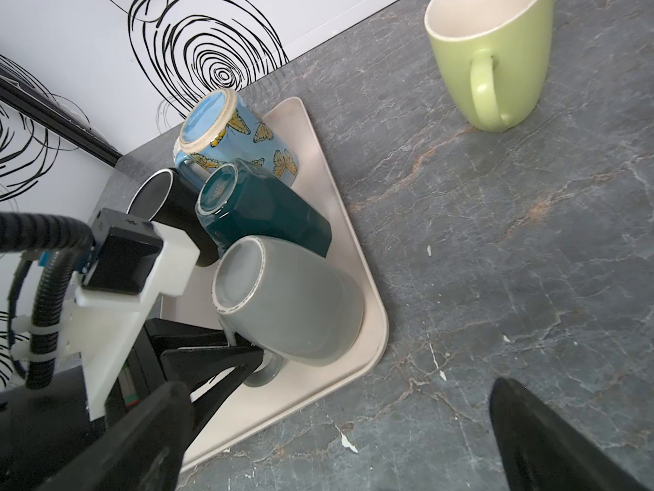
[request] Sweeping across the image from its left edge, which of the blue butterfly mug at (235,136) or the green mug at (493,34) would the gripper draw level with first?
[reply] the blue butterfly mug
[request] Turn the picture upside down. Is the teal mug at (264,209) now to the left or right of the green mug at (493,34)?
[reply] right
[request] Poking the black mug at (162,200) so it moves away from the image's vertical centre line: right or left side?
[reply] right
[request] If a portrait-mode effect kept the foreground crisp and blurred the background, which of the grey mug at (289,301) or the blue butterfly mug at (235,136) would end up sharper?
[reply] the grey mug
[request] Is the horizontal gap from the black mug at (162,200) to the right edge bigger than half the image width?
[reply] yes
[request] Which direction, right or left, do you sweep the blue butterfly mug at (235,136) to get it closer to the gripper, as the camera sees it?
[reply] right
